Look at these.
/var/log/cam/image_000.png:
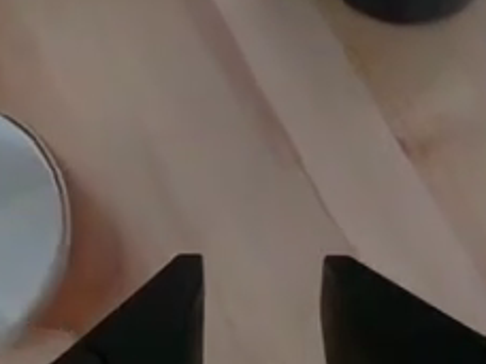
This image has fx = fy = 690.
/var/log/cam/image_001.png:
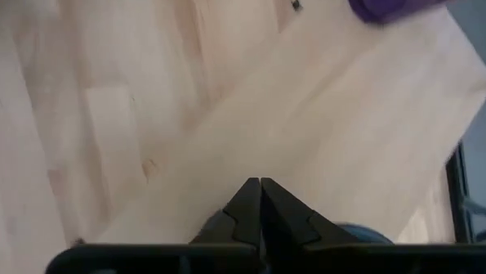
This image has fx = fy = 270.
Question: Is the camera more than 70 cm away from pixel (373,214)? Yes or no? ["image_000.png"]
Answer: no

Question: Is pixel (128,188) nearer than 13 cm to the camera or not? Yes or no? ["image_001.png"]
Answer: no

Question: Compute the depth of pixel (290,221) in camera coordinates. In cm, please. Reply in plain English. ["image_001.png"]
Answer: Looks like 6.9 cm.

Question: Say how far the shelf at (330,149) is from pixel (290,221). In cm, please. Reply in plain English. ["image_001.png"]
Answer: About 14.9 cm.

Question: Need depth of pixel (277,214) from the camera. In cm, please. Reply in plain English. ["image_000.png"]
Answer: Somewhere near 33.8 cm.

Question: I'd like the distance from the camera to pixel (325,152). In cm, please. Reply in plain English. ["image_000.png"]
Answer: Looks like 34.3 cm.

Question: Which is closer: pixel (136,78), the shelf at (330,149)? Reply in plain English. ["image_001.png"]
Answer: The shelf at (330,149) is closer to the camera.

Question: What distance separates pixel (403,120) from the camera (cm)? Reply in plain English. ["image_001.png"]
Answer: I'd say 23.1 cm.

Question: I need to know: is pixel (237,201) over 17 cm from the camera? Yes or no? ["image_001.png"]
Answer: no

